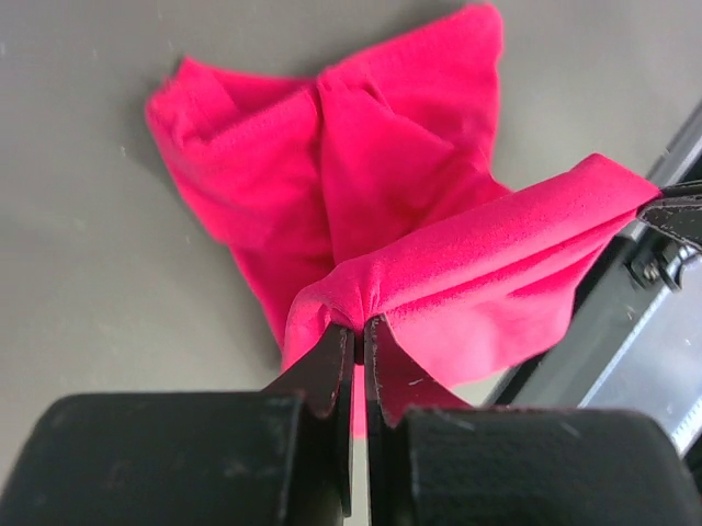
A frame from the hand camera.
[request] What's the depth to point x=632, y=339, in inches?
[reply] 19.3 inches.
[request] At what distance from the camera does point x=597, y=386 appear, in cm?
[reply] 49.0 centimeters.
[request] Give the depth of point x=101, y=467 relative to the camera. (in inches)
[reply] 1.2 inches.
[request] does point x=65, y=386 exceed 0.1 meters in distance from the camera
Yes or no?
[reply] Yes.
